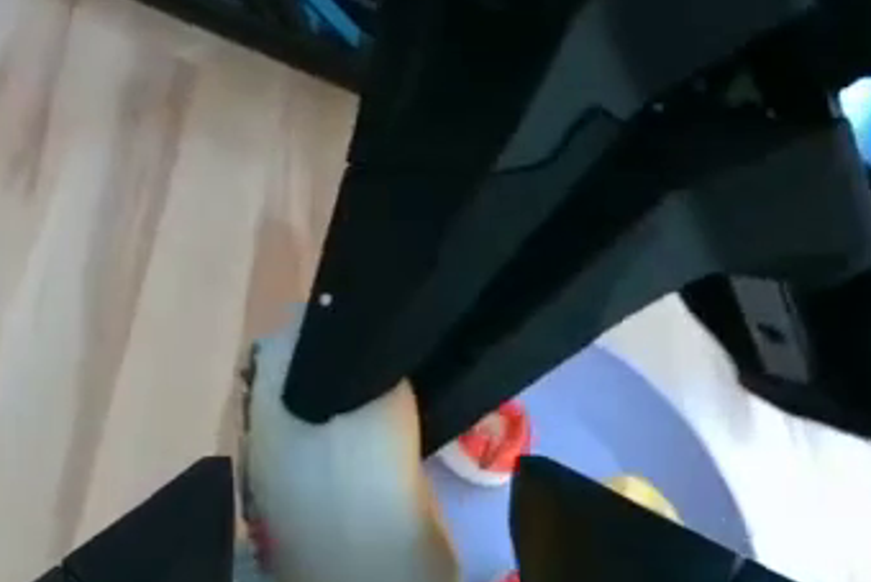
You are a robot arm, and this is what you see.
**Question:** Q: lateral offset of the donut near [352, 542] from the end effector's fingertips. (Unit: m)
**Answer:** Left by 0.006 metres.

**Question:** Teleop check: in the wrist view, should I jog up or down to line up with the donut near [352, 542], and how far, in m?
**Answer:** Down by 0.002 metres.

